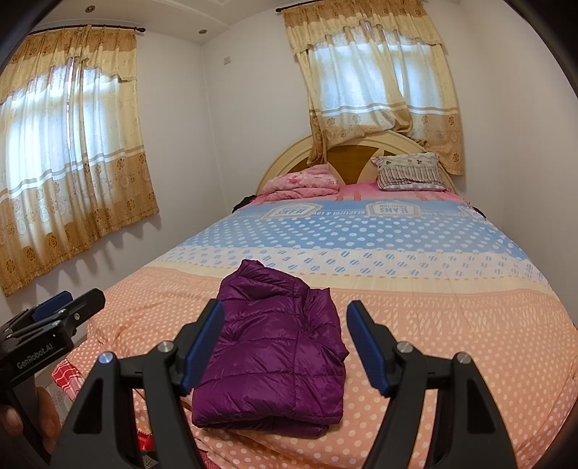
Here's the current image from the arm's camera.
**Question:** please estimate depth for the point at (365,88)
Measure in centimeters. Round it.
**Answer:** 141 cm.

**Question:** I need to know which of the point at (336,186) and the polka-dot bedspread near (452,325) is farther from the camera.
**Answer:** The point at (336,186).

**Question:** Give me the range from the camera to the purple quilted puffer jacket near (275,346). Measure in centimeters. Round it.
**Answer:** 27 cm.

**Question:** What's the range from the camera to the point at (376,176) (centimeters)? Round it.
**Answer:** 174 cm.

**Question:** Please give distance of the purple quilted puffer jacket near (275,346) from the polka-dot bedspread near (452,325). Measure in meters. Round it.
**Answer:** 0.35 m.

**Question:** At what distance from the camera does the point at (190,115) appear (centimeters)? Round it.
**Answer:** 189 cm.

